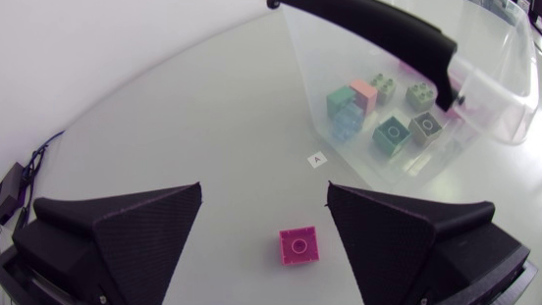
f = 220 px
camera distance the surface at 168,0 minus the surface at 350,279 ... 16 centimetres
distant one of the surface at 287,219, the surface at 336,62 ... The surface at 287,219
proximity winner the surface at 298,33 vs the surface at 283,167 ... The surface at 298,33
